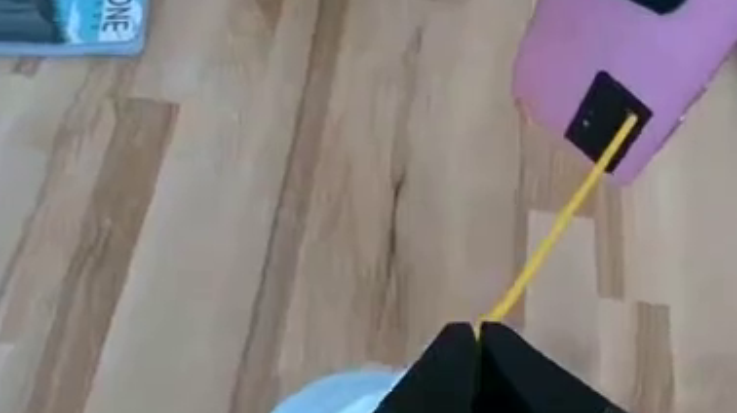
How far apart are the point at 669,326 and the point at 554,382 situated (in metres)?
0.319

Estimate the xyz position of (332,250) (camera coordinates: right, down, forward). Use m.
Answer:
(-0.020, 0.025, 0.361)

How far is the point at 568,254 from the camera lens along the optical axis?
37.1cm

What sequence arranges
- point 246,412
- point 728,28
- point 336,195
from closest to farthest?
1. point 728,28
2. point 246,412
3. point 336,195

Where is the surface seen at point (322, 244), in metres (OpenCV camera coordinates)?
(-0.025, 0.022, 0.362)

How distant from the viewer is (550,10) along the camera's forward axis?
254 millimetres

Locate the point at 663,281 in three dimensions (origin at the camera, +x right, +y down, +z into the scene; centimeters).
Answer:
(17.8, 4.5, 36.7)

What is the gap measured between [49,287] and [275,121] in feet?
0.513

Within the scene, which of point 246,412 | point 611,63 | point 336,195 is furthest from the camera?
point 336,195

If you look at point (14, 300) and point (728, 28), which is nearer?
point (728, 28)

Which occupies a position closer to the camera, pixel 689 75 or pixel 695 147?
pixel 689 75

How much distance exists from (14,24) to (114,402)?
24.6 centimetres

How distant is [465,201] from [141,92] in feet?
0.685

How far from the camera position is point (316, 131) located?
15.70 inches

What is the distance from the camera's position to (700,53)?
0.203 metres

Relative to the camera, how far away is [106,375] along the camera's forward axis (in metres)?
0.318

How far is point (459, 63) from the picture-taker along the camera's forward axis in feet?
1.431

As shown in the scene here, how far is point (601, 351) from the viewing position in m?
0.343

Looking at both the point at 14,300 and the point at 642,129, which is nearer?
the point at 642,129

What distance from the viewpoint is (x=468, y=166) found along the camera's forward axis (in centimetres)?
39.5

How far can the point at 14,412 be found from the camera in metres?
0.307

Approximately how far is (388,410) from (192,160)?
333 mm

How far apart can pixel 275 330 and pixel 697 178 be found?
0.950 ft
